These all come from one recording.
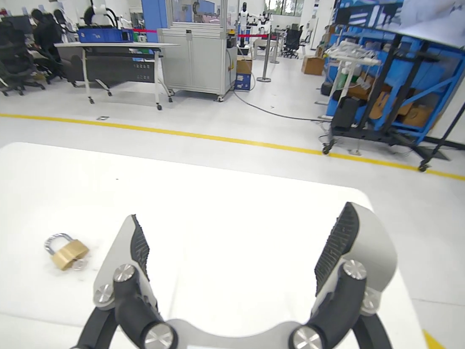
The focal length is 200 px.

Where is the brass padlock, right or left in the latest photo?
Left.
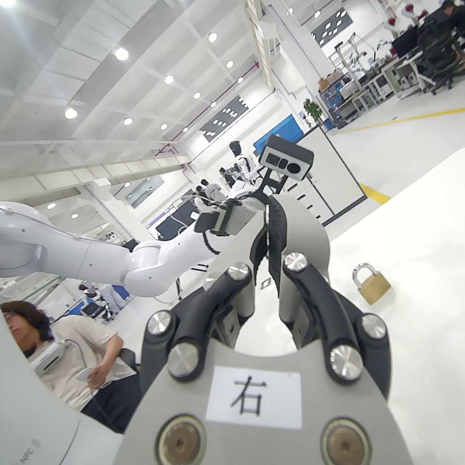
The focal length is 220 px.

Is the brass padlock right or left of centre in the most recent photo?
Right.
